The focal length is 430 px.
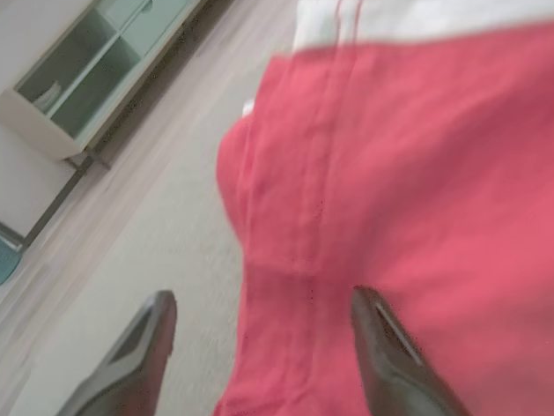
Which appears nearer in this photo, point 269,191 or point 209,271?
point 269,191

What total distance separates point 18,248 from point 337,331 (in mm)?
2312

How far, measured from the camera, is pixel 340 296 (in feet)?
0.328

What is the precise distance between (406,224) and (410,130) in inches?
0.81

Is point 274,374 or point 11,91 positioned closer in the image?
point 274,374

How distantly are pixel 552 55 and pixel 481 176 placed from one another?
0.027 meters

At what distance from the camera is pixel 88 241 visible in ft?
5.341

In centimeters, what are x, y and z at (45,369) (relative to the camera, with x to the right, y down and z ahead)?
(-19.3, 13.4, 33.8)

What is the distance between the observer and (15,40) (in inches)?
79.40

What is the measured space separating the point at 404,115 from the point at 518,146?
24 mm

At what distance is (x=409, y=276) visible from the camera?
0.318ft

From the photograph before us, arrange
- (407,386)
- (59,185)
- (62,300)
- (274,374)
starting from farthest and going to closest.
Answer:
(59,185), (62,300), (274,374), (407,386)

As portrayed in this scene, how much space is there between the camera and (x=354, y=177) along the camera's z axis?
3.97 inches

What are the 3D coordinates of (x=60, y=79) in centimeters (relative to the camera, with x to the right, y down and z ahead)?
(-94.3, -55.5, 192.8)

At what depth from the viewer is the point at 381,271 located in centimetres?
9.8

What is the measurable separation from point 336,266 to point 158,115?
207.2cm

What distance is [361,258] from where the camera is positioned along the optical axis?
0.325 ft

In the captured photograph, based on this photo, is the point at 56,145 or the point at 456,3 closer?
the point at 456,3

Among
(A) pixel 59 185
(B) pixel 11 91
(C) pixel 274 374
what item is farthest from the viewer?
(A) pixel 59 185

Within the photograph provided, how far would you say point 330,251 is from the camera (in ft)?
0.325

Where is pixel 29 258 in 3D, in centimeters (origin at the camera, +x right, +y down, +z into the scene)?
(-116.1, 23.4, 196.8)

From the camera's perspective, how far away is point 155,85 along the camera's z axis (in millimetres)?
2476

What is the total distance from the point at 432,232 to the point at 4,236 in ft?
7.609
